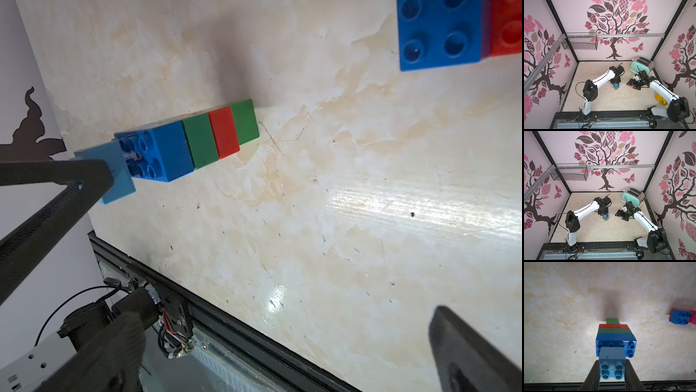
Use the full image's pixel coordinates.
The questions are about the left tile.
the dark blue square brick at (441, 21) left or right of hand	Right.
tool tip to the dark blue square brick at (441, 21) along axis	6.9 cm.
